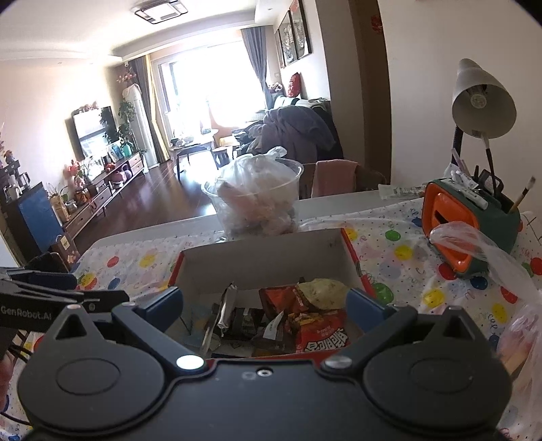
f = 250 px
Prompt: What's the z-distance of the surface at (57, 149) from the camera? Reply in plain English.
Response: From the lens, the surface at (57, 149) is about 234.5 centimeters away.

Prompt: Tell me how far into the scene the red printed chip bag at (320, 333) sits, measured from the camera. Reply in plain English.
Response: Along the camera's viewing axis, the red printed chip bag at (320, 333) is 31.3 centimeters out.

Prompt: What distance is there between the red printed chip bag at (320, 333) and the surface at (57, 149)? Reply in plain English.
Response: The Euclidean distance from the red printed chip bag at (320, 333) to the surface at (57, 149) measures 368.1 centimeters.

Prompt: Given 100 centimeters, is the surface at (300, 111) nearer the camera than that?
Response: Nope.

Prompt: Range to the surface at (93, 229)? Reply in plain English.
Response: The distance between the lens and the surface at (93, 229) is 273.3 centimeters.

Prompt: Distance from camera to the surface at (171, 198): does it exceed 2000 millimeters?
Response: Yep.

